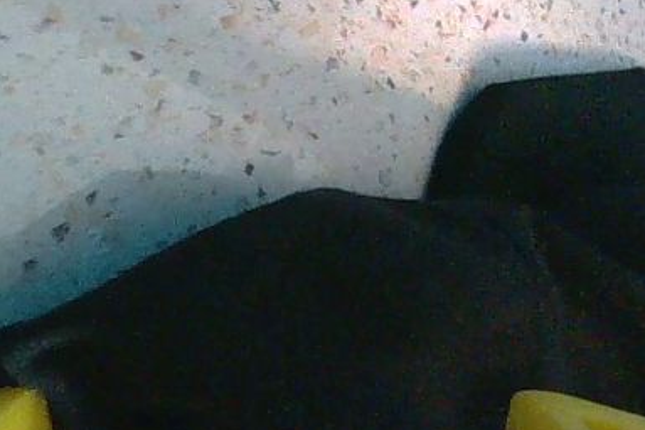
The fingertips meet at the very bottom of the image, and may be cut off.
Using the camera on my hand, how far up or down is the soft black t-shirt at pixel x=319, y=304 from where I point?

Nudge it 1.4 cm up.

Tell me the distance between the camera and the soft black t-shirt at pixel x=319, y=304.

About 9.4 cm from the camera.

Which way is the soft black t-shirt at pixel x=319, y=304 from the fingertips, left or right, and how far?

I'd say 0.6 cm right.

